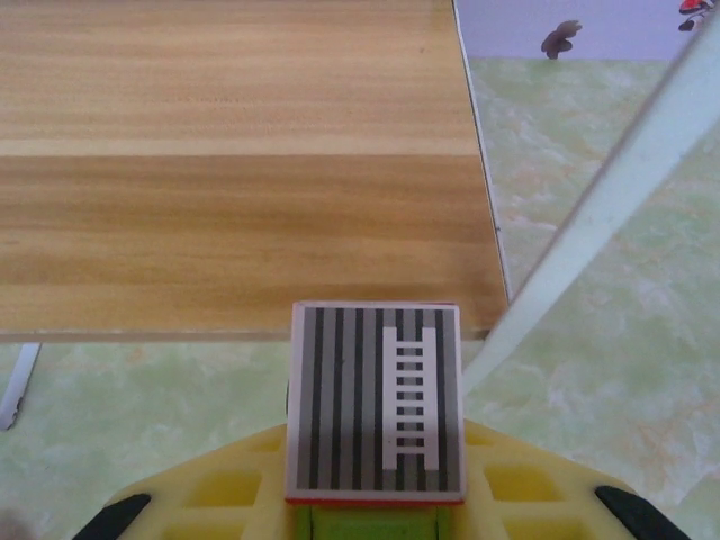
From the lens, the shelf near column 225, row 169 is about 18.0 cm away.
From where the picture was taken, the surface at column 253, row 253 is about 16.1 cm away.
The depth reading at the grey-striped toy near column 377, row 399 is 6.5 cm.
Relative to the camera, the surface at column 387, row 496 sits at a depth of 6.1 cm.
